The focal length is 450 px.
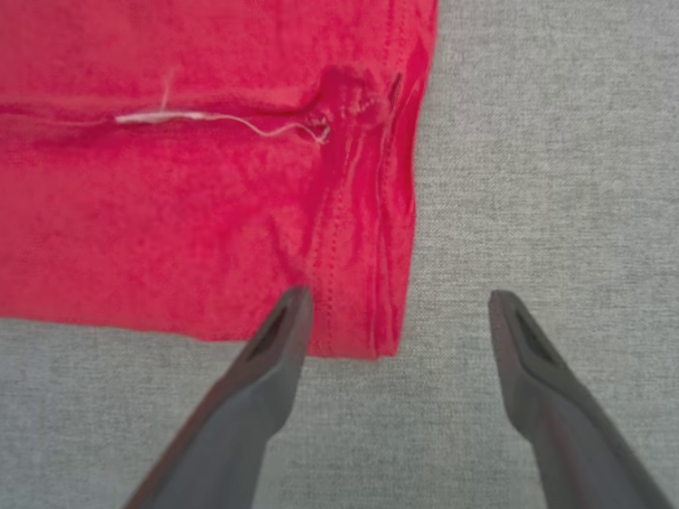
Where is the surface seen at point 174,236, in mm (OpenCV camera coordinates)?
(-52, -6, 147)

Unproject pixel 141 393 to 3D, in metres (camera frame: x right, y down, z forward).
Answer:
(-0.064, 0.045, 0.149)

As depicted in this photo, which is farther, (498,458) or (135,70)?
(135,70)

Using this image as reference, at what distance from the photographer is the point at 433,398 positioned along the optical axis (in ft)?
0.448

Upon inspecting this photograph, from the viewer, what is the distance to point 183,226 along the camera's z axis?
0.146 metres

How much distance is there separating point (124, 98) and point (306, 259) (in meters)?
0.082

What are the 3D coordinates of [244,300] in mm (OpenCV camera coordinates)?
(-29, 14, 140)

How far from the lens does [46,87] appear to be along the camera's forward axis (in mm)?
156

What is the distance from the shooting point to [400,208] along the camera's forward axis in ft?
0.450

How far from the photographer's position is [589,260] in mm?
133

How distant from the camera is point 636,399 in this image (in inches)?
5.06

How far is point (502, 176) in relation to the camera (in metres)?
0.139

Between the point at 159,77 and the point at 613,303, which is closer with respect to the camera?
the point at 613,303

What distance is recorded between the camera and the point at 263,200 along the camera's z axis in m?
0.141

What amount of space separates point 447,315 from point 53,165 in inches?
5.44

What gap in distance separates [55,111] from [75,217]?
1.41 inches

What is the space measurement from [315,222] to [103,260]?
7.2 cm

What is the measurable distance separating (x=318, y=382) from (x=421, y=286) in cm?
4.5

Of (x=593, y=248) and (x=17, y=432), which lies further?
(x=17, y=432)

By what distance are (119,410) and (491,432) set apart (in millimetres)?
120

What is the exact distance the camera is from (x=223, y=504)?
6.5 cm
